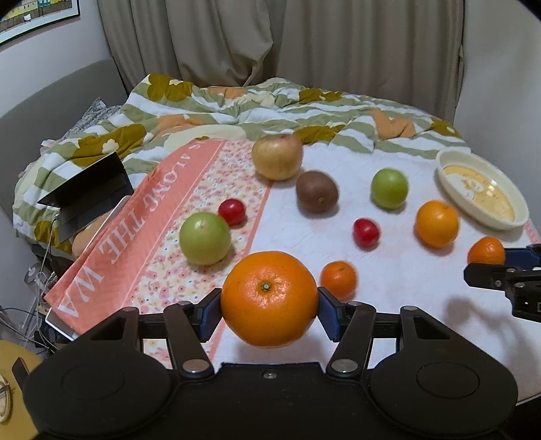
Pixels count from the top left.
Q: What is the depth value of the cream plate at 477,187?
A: 33.5 centimeters.
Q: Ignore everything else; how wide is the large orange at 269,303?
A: 5.3 centimeters.
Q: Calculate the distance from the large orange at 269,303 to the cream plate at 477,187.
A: 44.7 centimeters.
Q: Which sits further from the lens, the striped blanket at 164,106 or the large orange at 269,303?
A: The striped blanket.
